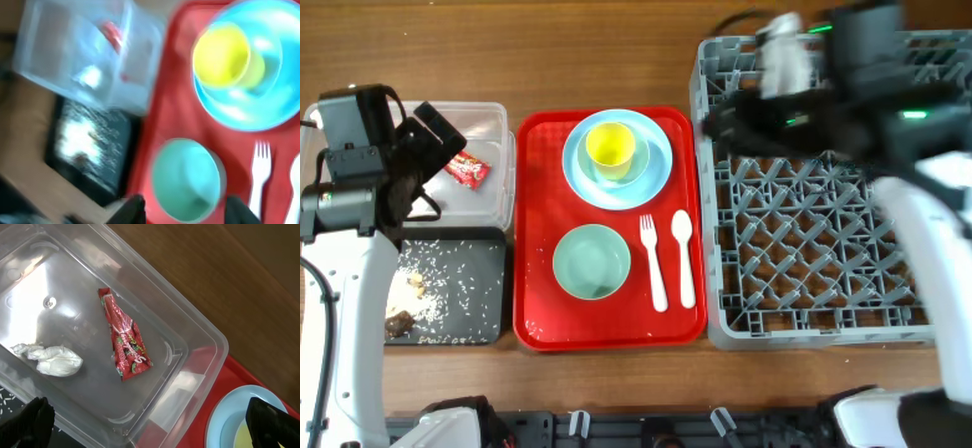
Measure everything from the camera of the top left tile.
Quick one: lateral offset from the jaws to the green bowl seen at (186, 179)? 0.2 cm right.
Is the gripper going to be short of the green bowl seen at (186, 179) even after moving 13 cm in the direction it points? Yes.
